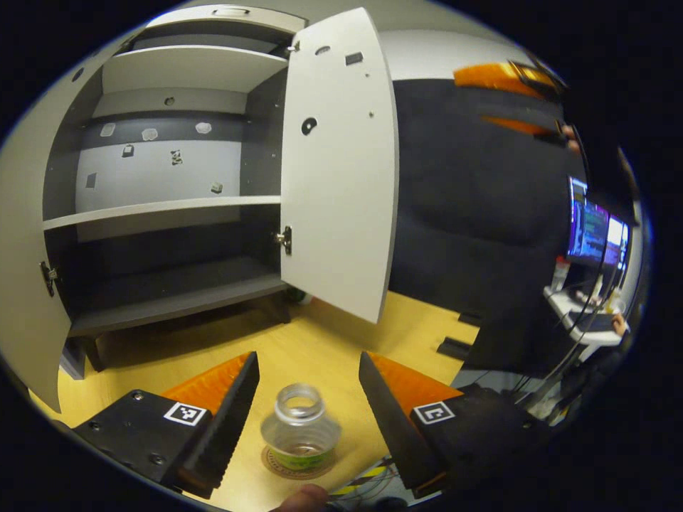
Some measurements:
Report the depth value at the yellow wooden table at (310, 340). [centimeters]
45.4
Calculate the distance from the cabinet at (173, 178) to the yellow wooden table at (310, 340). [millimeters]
588
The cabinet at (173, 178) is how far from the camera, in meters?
0.456
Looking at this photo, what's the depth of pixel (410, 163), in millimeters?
947
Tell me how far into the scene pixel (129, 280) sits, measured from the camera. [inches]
14.7
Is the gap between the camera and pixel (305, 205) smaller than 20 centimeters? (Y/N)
N.
